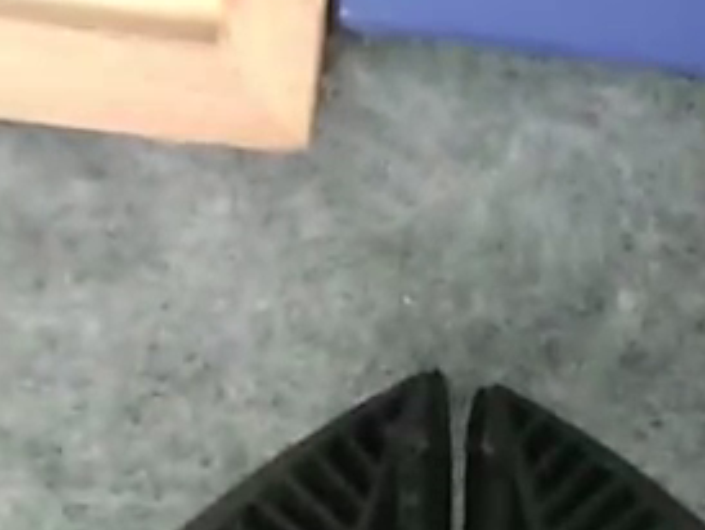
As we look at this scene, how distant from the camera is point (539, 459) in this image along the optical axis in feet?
0.377

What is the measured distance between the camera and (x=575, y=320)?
13.0 centimetres

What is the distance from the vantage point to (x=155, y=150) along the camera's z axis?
0.128 m

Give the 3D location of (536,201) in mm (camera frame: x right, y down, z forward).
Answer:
(20, -7, 128)

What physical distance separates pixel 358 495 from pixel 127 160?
0.145 ft

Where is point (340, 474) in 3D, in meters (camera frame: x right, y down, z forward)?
(-0.001, 0.020, 0.113)

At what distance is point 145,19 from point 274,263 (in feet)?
0.094

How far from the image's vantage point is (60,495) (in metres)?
0.134

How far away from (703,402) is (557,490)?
0.031 metres

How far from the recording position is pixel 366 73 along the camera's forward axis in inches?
4.97

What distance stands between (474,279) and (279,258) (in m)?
0.022

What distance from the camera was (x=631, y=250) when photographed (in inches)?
5.07

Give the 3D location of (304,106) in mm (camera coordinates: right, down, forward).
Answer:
(-5, -16, 118)

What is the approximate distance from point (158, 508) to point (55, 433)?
14mm

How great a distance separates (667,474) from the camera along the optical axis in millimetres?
133

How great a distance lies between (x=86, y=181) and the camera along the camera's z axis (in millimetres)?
129

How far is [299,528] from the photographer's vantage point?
0.349ft
